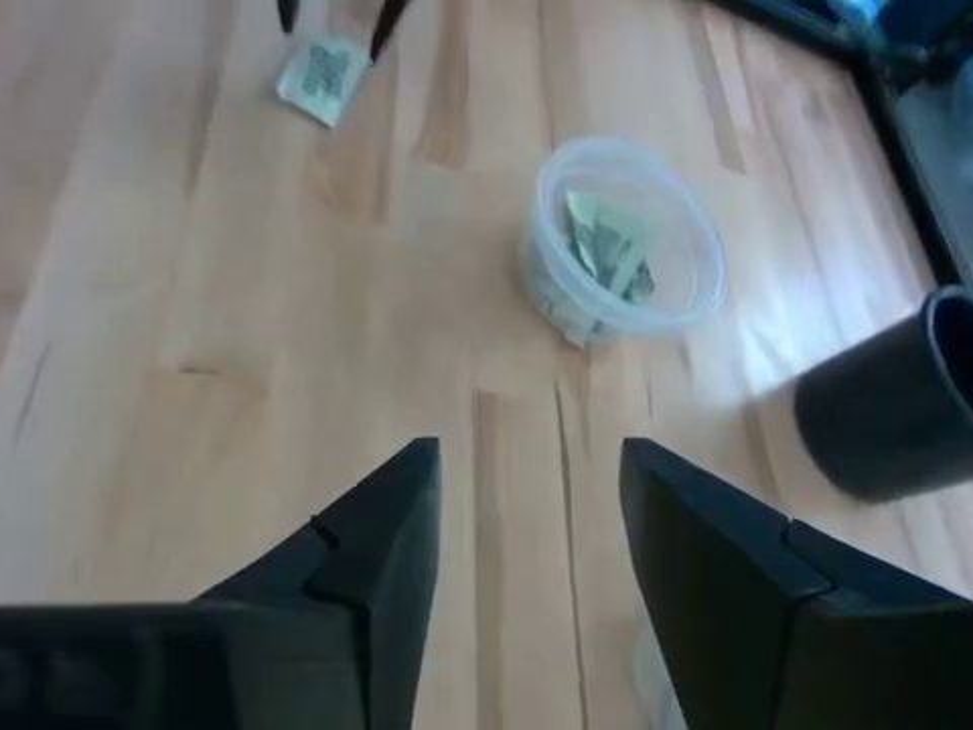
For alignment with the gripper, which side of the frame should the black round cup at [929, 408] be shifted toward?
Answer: left
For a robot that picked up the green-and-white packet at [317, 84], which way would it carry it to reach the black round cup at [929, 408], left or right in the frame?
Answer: right
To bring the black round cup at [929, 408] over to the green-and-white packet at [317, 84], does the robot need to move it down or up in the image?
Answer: up
